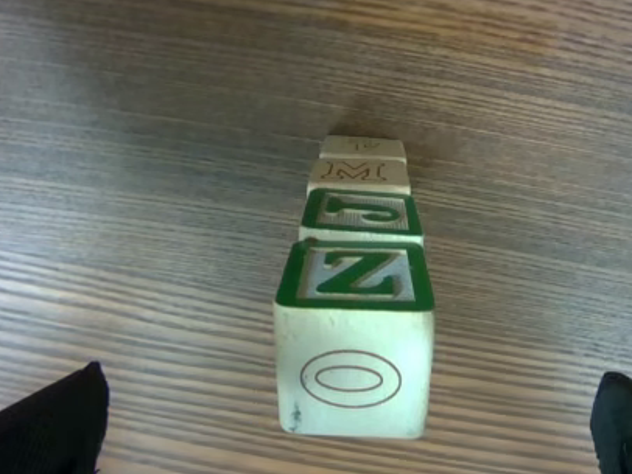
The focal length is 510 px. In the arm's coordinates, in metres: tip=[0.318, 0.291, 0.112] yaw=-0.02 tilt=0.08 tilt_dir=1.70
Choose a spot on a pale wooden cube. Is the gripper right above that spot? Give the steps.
Pale wooden cube: pixel (352, 299)
Going straight down, the gripper lands at: (349, 390)
Offset right in the image ≈ 0.001 m
Offset up in the image ≈ 0.017 m
Image right, in the arm's axes = (cos(yaw), sin(yaw)) = (cos(-0.02), sin(-0.02)) = (1.000, -0.020)
Image up, in the arm's axes = (-sin(yaw), cos(yaw)) = (0.020, 1.000)
Move = offset right × image right + offset up × image up = 0.001 × (1.000, -0.020) + 0.017 × (0.020, 1.000) = (0.001, 0.017) m
New position = tip + move = (0.318, 0.291) + (0.001, 0.017) = (0.319, 0.308) m
Distance to move = √(0.001² + 0.017²) = 0.017 m
Lined up (within 0.02 m)? 0.017 < 0.02, so yes
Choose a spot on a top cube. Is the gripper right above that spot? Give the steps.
Top cube: pixel (340, 148)
Going straight down, the gripper lands at: (349, 390)
Offset right in the image ≈ -0.005 m
Offset up in the image ≈ 0.024 m
Image right, in the arm's axes = (cos(yaw), sin(yaw)) = (cos(-0.02), sin(-0.02)) = (1.000, -0.020)
Image up, in the arm's axes = (-sin(yaw), cos(yaw)) = (0.020, 1.000)
Move = offset right × image right + offset up × image up = -0.005 × (1.000, -0.020) + 0.024 × (0.020, 1.000) = (-0.005, 0.024) m
New position = tip + move = (0.318, 0.291) + (-0.005, 0.024) = (0.313, 0.315) m
Distance to move = √((-0.005)² + 0.024²) = 0.025 m
Lined up (within 0.02 m)? 0.025 ≥ 0.02, so no
